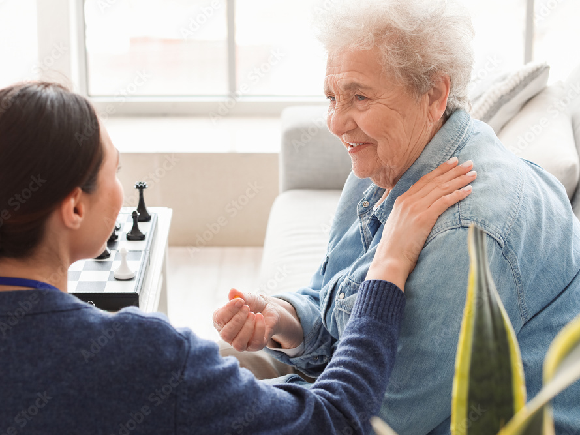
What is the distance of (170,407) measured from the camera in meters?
0.80

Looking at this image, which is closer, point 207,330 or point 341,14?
point 341,14

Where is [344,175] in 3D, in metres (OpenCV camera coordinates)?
(0.24, -0.18, 2.73)

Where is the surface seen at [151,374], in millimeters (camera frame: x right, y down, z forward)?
(-175, 198, 790)

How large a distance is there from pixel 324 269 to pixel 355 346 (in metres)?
0.51

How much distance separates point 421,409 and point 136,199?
240cm

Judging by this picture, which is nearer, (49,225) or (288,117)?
(49,225)

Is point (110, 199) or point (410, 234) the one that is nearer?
point (110, 199)

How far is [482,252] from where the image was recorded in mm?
577

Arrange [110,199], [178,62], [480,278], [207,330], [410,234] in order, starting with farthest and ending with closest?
[178,62] > [207,330] > [410,234] > [110,199] > [480,278]

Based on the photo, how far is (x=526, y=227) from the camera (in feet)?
3.66

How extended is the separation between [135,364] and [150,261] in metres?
1.12

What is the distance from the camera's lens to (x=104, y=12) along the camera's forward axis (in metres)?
3.45

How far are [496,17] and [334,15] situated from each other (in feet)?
8.51

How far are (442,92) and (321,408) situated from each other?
25.5 inches

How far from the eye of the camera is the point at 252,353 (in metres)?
1.62

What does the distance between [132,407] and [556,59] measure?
11.1 ft

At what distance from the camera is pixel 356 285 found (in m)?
1.26

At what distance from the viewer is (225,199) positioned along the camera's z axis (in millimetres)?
3286

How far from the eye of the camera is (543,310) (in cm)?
115

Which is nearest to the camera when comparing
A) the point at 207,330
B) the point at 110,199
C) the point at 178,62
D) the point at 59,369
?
the point at 59,369

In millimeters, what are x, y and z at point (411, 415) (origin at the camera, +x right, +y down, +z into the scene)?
(215, 351, 1115)

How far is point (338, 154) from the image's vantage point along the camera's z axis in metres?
2.70
